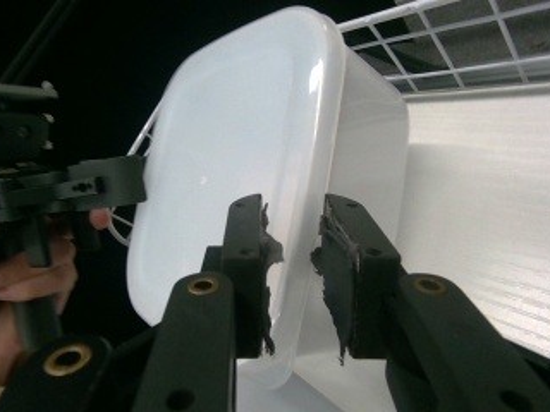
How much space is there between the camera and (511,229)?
304 mm

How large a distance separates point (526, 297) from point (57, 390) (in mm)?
324

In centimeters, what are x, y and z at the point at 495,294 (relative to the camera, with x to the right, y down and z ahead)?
(17.3, 7.0, 29.8)

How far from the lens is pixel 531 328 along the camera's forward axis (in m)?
0.274

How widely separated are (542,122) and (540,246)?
4.11 inches

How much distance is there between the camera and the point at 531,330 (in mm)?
274

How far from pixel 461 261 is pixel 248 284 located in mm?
299

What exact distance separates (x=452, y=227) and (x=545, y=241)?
0.220 ft

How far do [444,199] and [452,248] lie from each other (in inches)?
1.78

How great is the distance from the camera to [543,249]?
0.287 meters

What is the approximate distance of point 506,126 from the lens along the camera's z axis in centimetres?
33.2

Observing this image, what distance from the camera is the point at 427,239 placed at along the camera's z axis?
0.346 m

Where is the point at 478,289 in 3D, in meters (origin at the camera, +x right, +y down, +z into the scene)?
(0.165, 0.067, 0.307)

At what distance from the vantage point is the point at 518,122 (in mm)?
325

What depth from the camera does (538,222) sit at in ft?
0.965

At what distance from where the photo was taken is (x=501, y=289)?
0.973ft

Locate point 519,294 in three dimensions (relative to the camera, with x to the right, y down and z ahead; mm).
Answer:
(185, 67, 287)
